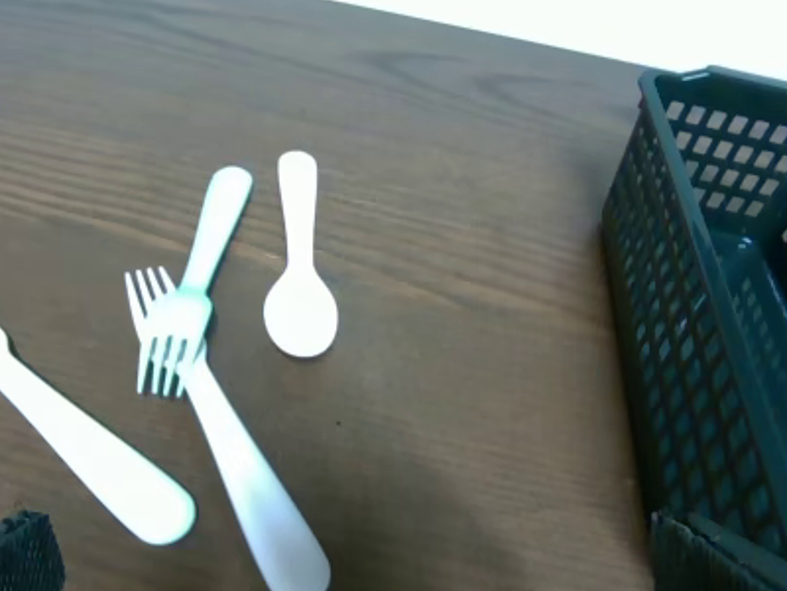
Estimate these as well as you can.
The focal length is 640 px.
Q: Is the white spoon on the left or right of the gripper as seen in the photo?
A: Left
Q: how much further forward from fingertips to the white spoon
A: 19.4 centimetres
